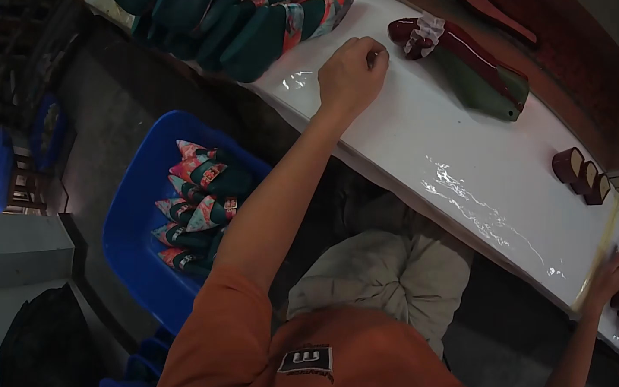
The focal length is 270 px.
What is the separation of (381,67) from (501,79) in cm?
18.5

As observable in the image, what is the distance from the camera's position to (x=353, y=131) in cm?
37.0

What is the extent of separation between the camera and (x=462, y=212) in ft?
1.116

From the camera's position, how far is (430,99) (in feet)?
1.155

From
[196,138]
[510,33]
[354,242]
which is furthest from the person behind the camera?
[196,138]

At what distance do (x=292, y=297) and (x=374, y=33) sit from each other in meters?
0.524

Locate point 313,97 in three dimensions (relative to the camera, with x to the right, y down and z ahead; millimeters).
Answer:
(4, -139, 370)

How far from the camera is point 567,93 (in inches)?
11.63

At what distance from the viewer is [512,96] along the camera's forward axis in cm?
29.3

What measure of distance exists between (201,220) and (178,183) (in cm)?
22.1

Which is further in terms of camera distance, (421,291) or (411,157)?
(421,291)

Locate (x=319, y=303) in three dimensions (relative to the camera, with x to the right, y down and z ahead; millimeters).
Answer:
(14, 203, 464)

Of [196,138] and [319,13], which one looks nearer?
[319,13]

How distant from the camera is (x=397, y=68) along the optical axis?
35.8cm

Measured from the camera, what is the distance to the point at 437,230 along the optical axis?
1.411 feet

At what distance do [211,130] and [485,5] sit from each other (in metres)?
0.778

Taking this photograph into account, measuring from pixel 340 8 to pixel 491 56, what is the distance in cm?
24.7

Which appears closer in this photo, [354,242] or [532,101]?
[532,101]

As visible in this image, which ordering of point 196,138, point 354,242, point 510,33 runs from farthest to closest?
1. point 196,138
2. point 354,242
3. point 510,33

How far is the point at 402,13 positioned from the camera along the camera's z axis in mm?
365

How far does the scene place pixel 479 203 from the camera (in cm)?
33.5

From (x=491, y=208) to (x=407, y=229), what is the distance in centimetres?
20.3

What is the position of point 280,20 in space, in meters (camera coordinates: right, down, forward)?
(-0.050, -0.236, 0.310)
